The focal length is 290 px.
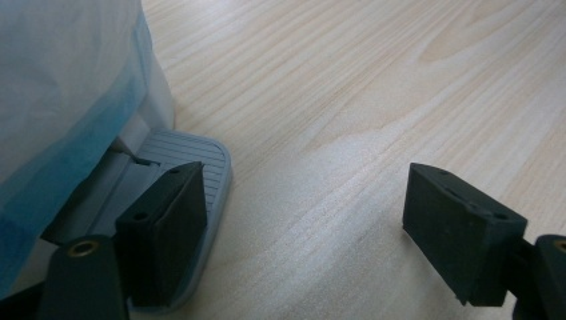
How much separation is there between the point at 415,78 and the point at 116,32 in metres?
0.143

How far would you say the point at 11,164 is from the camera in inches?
2.09

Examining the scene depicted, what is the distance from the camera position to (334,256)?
0.356 ft

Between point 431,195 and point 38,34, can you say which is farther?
point 431,195

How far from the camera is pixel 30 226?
6.1 centimetres

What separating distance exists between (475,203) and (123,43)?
0.097m

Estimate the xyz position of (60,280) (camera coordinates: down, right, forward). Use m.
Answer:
(0.022, -0.041, 0.053)

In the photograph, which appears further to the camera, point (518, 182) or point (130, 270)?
point (518, 182)

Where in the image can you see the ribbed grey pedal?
(200, 156)

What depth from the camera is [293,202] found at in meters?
0.122

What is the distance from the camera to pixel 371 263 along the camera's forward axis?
4.20 inches

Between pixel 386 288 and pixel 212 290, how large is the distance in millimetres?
62

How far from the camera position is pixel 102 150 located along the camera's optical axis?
0.086 meters

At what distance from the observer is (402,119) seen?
5.61 inches

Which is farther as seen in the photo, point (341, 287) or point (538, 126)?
point (538, 126)

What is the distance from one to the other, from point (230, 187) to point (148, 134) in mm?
43

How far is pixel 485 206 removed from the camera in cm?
6.3

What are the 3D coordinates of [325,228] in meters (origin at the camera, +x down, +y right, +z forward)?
(0.027, 0.017, 0.115)
